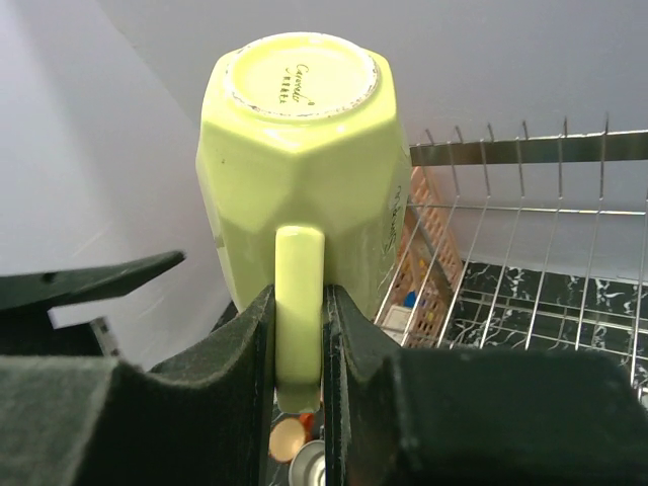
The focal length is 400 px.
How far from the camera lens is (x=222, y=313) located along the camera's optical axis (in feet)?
3.116

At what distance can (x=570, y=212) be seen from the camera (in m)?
0.559

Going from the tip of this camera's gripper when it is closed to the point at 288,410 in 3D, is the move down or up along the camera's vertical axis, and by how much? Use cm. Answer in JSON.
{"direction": "down", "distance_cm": 3.5}

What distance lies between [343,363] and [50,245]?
77.4cm

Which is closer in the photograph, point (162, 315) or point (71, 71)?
point (71, 71)

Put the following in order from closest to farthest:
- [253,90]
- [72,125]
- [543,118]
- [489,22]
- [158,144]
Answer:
[253,90] → [489,22] → [543,118] → [72,125] → [158,144]

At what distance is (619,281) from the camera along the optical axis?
1.941ft

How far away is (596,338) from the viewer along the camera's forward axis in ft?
1.826

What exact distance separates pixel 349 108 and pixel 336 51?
2.9 cm

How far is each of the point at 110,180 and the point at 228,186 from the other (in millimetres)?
735

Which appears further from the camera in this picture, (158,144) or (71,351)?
(158,144)

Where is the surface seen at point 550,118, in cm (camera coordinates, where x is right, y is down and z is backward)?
(27.5, -15.6, -48.1)

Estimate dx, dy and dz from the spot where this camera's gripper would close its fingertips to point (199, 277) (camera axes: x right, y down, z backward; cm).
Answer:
(-28.1, 5.6, -77.4)

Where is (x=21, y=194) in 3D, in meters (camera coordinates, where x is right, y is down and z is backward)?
(-0.493, -0.084, -0.640)

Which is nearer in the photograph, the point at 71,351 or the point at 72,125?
the point at 71,351

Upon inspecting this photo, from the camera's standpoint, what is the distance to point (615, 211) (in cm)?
53.4

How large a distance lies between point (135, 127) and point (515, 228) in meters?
0.713

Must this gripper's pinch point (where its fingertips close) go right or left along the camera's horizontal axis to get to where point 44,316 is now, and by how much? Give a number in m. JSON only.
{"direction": "left", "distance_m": 0.173}

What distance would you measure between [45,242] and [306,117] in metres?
0.739

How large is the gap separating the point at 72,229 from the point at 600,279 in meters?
0.884

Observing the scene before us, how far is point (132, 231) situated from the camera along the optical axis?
2.580 feet

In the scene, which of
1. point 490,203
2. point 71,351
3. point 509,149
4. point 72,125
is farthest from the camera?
point 72,125

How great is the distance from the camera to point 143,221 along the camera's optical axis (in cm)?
80.2

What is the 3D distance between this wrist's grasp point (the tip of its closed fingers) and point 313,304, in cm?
3.0

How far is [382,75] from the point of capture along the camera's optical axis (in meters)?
0.121

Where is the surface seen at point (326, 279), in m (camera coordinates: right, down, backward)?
(0.001, 0.011, -0.136)

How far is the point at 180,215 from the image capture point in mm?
863
